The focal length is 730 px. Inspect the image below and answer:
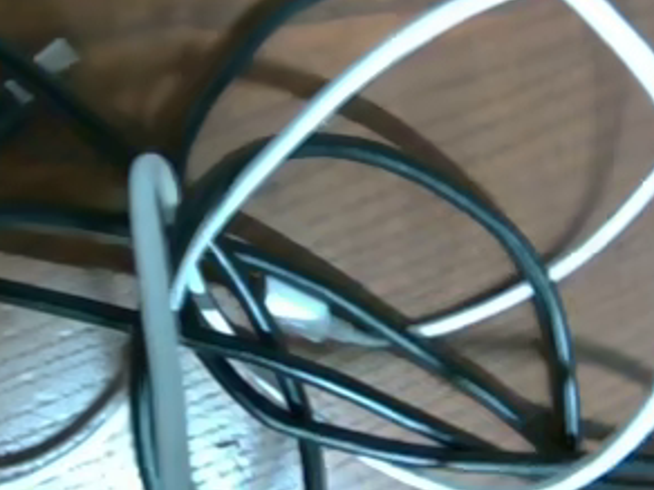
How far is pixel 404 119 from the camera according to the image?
0.163m

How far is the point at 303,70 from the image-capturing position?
15.3 centimetres

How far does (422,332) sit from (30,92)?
9.9 centimetres

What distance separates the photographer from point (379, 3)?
0.157 meters

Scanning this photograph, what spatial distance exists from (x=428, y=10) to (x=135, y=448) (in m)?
0.111

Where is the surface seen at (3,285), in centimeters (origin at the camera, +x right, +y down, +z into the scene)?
(-6.1, 0.7, 12.9)

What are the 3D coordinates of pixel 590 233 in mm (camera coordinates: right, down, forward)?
(60, -2, 185)

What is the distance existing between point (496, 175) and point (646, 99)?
0.133 ft

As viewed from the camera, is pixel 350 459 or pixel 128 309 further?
pixel 350 459

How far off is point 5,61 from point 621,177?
14.0 cm

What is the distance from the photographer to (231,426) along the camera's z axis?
0.516ft

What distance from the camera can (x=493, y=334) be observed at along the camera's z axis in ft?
0.590

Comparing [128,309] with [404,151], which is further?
[404,151]

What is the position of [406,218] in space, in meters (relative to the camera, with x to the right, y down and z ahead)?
(0.016, -0.006, 0.166)

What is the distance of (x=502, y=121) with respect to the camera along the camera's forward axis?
172 millimetres

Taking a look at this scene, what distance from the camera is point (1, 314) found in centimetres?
13.5

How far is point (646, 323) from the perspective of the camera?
0.196m

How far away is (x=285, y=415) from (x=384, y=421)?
2.8 cm

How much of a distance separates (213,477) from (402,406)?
0.145 feet

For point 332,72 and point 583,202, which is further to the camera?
point 583,202

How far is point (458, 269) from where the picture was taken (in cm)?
17.3
